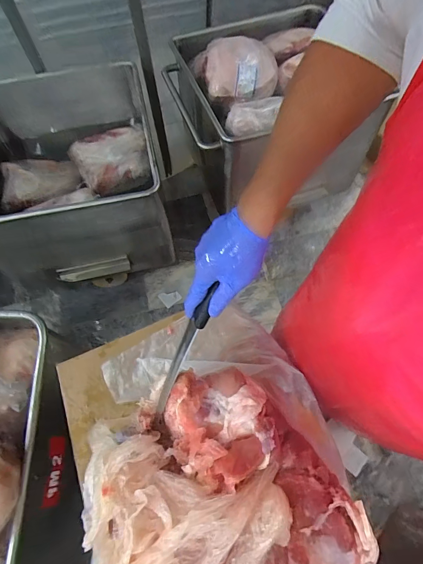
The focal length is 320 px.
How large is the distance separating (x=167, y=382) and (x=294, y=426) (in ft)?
0.858

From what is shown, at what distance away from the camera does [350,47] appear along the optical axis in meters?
0.303

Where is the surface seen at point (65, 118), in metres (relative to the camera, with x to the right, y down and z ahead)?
(-0.600, -0.672, 1.315)

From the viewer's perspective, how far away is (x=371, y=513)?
3.609ft

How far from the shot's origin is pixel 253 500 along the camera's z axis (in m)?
0.376

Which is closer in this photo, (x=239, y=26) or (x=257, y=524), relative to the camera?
(x=257, y=524)

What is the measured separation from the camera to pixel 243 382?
47.0 centimetres

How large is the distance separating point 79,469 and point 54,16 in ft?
8.105

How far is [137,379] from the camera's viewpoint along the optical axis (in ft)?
1.987

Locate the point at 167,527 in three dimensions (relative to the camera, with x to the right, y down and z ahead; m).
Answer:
(-0.050, 0.276, 0.360)

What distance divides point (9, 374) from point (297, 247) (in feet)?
4.401

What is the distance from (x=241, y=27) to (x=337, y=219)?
2.930ft

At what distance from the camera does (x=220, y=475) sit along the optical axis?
0.387m

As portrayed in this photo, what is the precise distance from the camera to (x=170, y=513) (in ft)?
1.223

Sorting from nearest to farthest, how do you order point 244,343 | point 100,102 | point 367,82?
point 367,82 → point 244,343 → point 100,102

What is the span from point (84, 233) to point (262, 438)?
84.2 centimetres

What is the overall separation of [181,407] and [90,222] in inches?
28.50

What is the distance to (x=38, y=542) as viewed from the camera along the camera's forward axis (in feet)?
2.488

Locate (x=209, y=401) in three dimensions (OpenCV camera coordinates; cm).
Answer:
(-0.3, 16.8, 45.3)

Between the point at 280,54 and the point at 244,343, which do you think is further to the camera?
the point at 280,54

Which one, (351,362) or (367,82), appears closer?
(367,82)

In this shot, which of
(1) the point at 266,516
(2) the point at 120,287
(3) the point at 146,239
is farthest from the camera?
(2) the point at 120,287

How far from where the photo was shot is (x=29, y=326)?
0.824 meters
